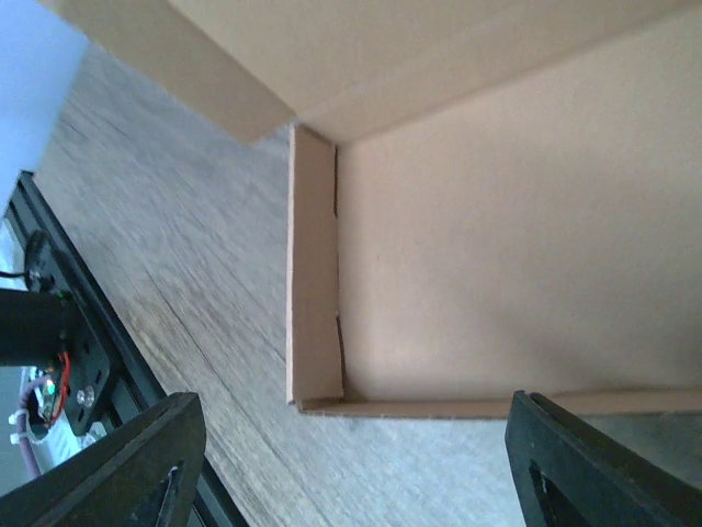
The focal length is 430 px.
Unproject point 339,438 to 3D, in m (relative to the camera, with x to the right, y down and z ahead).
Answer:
(-0.004, 0.081, 0.198)

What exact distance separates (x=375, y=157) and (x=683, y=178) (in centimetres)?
12.6

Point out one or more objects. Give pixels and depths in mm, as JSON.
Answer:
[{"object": "box", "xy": [318, 329], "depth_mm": 191}]

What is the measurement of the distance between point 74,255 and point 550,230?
41.8 centimetres

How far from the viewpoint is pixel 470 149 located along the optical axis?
18.6 centimetres

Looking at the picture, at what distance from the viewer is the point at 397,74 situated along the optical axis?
0.180 metres

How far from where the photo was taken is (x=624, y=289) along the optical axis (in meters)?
0.143

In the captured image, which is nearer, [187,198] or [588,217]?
[588,217]

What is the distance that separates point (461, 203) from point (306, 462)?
142 millimetres

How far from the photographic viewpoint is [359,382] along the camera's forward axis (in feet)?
0.644

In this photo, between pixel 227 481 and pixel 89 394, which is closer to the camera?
pixel 227 481

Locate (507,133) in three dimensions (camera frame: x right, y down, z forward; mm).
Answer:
(66, -54, 177)

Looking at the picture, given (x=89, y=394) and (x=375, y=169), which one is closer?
(x=375, y=169)

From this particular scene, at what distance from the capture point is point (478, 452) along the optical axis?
0.161m

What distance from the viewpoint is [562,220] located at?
0.520 ft

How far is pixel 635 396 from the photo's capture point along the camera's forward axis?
132mm

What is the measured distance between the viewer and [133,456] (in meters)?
0.071

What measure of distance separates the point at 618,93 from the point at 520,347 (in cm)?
10.0
